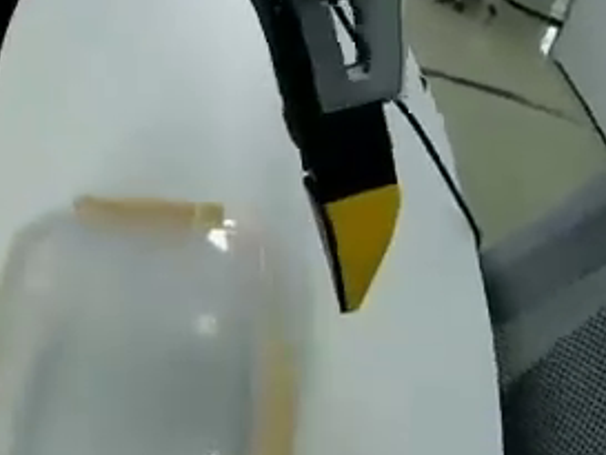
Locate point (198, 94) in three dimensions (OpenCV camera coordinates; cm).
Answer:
(-7.4, -10.2, 34.1)

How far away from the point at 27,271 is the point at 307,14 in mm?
213

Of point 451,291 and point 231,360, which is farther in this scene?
point 451,291

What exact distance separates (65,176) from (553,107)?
7.693ft

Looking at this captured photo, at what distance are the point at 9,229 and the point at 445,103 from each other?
1.79 m

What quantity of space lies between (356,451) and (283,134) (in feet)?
0.70

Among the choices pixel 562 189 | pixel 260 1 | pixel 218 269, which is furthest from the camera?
pixel 562 189

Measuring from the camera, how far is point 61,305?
218 millimetres

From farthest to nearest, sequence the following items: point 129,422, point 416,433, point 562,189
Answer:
point 562,189, point 416,433, point 129,422

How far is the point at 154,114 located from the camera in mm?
319

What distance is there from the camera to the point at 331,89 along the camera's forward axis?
4.16 inches

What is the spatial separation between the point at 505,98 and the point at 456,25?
2.118ft

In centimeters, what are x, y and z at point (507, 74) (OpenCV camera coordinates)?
(105.6, -77.4, 211.7)

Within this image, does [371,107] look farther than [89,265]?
No

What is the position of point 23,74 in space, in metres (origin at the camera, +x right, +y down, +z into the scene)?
(-0.226, -0.140, 0.334)

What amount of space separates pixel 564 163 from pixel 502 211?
0.59 meters

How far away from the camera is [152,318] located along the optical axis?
0.23 m

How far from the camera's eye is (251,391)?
213 mm

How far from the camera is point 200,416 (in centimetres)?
20.0

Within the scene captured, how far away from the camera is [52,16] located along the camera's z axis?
1.315 ft

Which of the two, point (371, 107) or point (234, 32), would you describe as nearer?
point (371, 107)

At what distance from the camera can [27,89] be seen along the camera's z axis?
1.057 feet

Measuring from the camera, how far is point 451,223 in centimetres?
30.9
